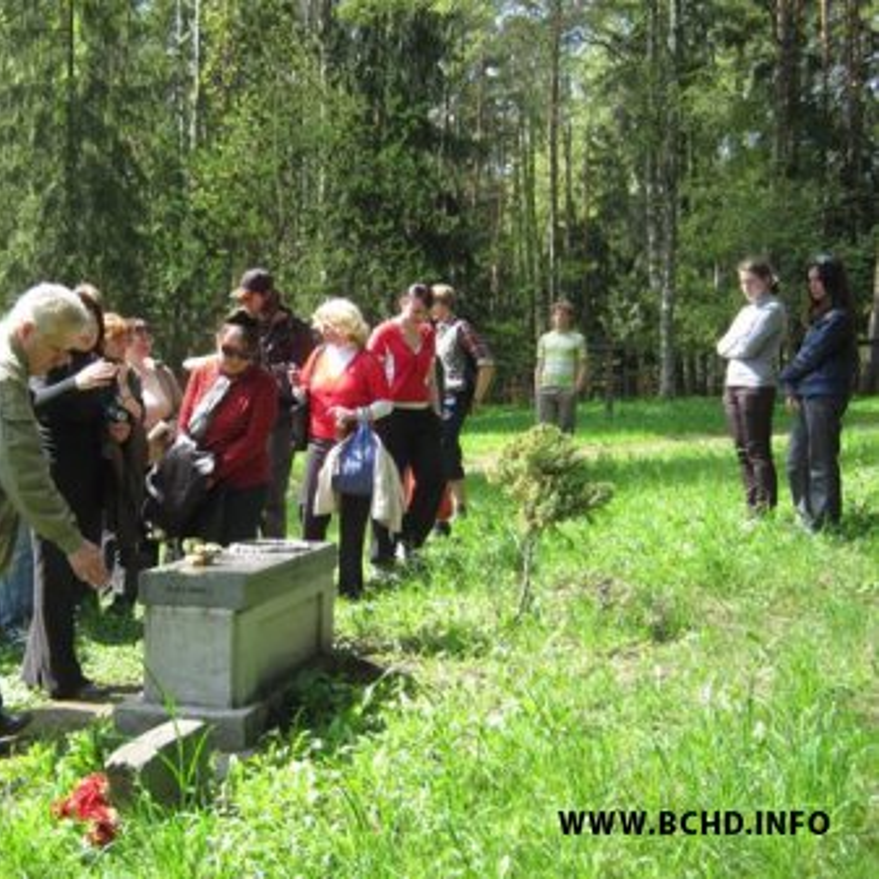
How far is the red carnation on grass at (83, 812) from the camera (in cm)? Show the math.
Edges: (68, 792), (115, 839)
True span ≈ 22.3 cm
Span in pixels = √((115 - 68)² + (839 - 792)²) = 66 px
Focal length ≈ 1220 px
Distance from the camera = focal length × true span / span in pixels = 1220 × 22.3 / 66 = 412.2 cm
